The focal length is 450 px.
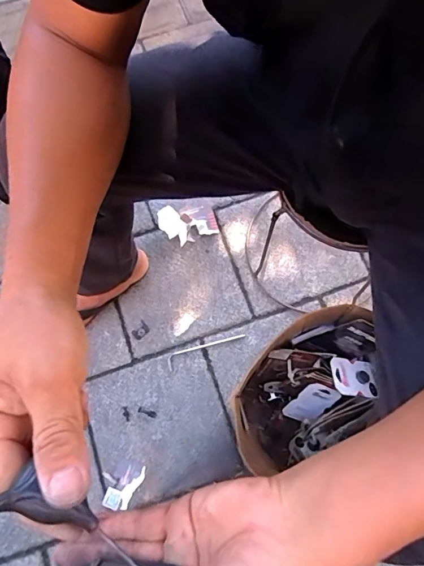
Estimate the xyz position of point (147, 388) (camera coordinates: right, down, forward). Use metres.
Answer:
(-0.123, 0.200, 0.844)

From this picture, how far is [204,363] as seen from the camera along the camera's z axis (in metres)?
0.855

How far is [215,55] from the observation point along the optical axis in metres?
0.474

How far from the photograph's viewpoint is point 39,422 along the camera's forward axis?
24.4 cm

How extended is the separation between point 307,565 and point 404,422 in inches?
4.28

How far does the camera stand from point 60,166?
0.337 m

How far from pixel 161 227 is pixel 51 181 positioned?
58.7 cm

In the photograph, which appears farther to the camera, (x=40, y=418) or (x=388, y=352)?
(x=388, y=352)

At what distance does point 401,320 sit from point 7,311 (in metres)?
0.329

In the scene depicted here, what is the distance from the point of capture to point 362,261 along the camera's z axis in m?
0.904

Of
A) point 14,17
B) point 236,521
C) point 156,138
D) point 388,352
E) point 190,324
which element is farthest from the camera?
point 14,17

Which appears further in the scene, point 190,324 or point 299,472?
point 190,324

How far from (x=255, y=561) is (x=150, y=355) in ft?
2.061

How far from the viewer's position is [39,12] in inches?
13.52

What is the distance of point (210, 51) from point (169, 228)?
18.65 inches

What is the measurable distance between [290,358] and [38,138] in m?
0.510

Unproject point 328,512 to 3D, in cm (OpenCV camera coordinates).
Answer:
(7.1, 13.9, 27.1)

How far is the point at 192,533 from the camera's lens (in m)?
0.303

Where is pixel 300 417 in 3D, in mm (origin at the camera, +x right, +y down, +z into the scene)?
(152, 231, 767)

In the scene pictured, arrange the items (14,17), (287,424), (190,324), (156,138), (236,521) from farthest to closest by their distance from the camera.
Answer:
(14,17) → (190,324) → (287,424) → (156,138) → (236,521)

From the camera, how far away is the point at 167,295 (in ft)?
2.956

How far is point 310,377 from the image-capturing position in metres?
0.716

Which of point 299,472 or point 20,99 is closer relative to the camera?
point 299,472
